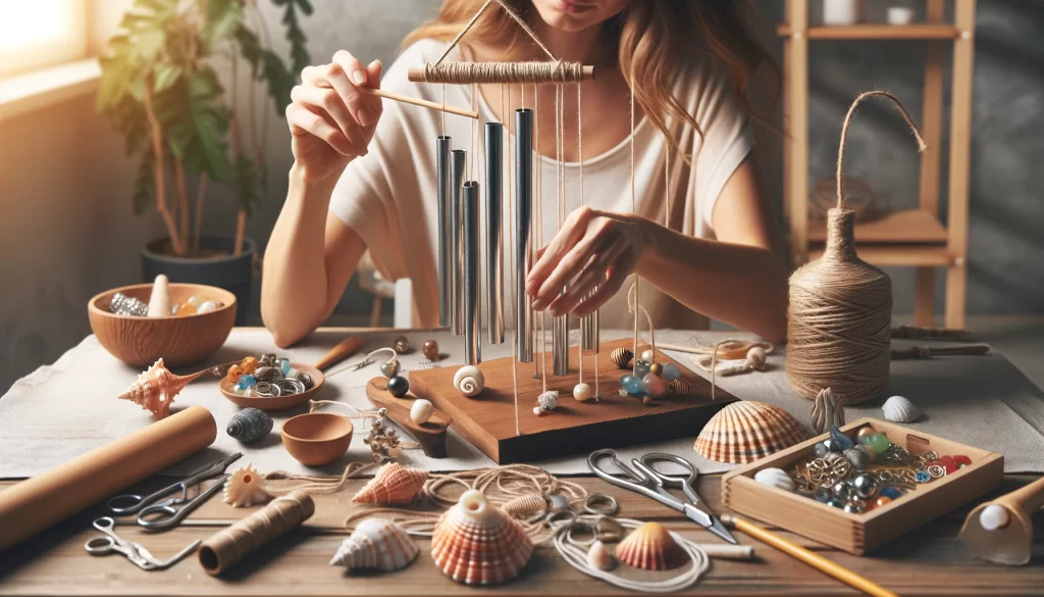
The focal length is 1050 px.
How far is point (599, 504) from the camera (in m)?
1.21
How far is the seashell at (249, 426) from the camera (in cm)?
137.6
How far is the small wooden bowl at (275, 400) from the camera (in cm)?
149.7
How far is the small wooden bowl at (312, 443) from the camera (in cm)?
132.4
